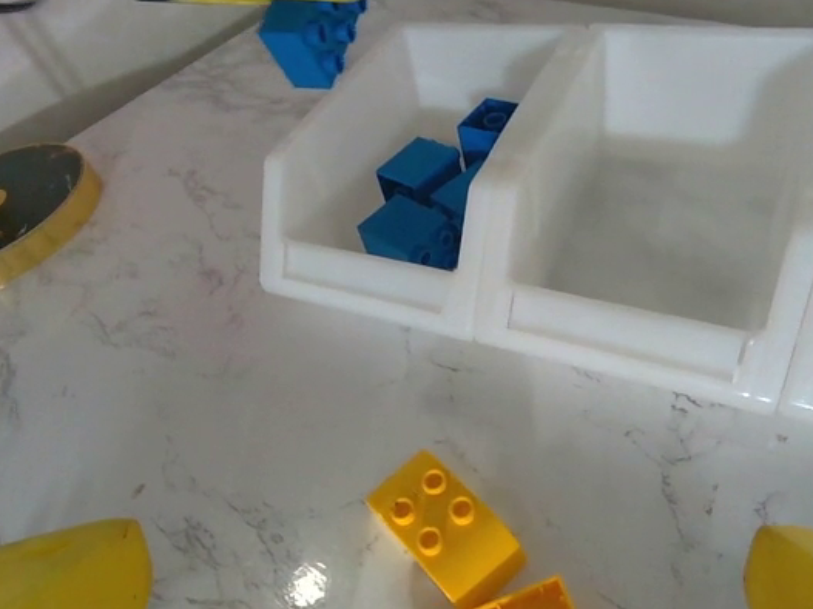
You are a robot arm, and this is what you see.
For a time-of-flight sensor at the lens, would the blue brick at <483, 124> or the yellow block at <455, 538> return its echo later? Answer the blue brick at <483, 124> or the yellow block at <455, 538>.
Answer:
The blue brick.
Towing the yellow block at <455, 538> and the blue brick at <483, 124> away from the lens together, is the blue brick at <483, 124> the trailing one?
Answer:
No.
